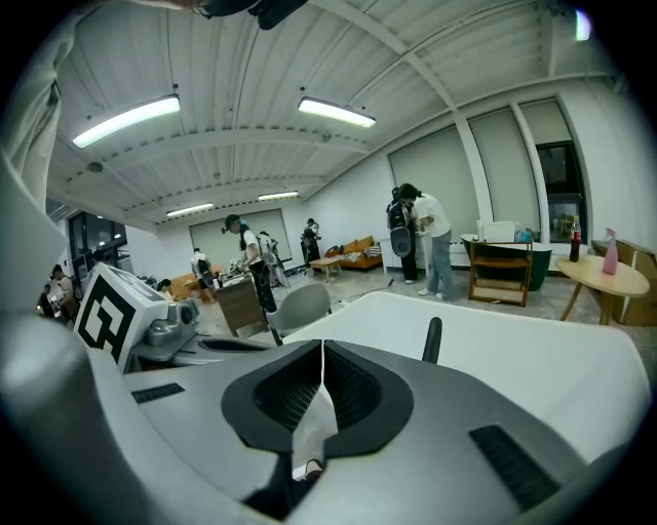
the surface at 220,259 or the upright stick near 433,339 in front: the upright stick near 433,339
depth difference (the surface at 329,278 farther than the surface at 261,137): 5 feet
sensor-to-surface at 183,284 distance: 12 feet
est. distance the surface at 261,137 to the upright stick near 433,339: 9 feet
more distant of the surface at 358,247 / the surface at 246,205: the surface at 246,205
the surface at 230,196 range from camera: 13 feet
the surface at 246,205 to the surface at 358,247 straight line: 13 feet
